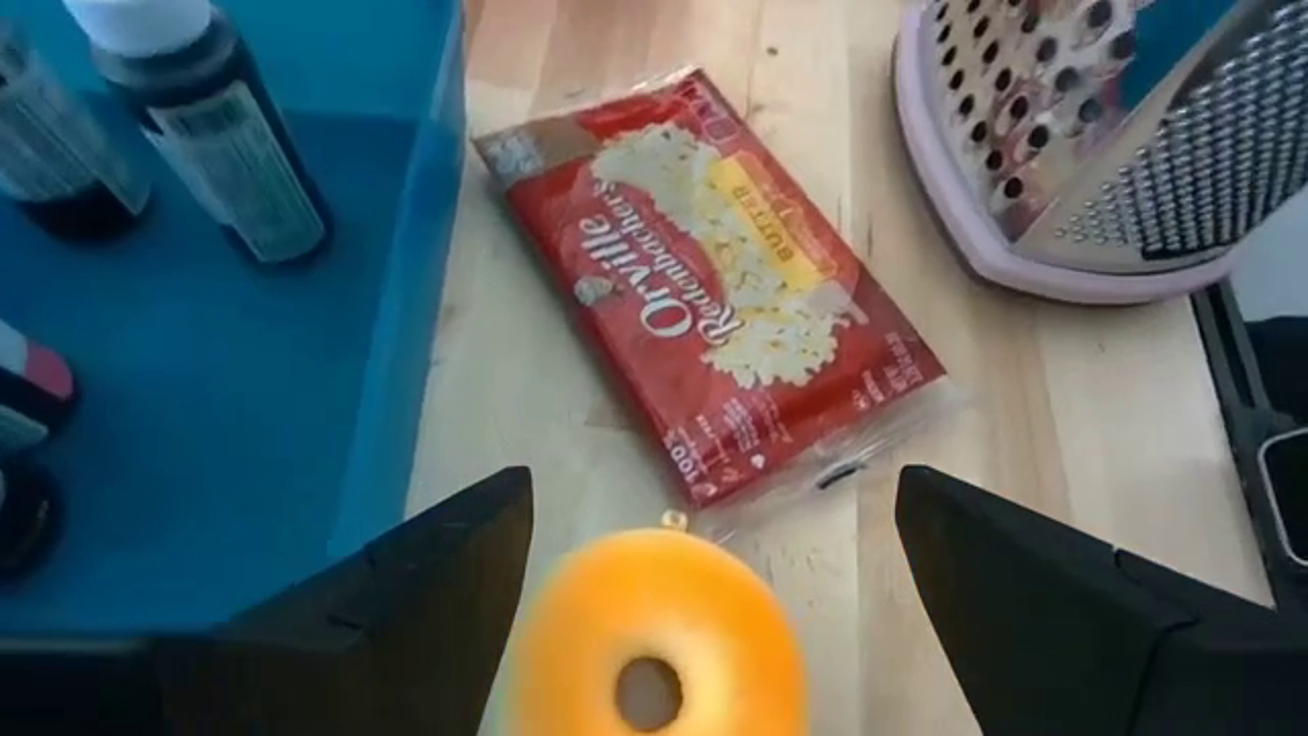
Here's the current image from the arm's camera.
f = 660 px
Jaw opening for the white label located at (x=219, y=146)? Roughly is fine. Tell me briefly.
28 mm or so.
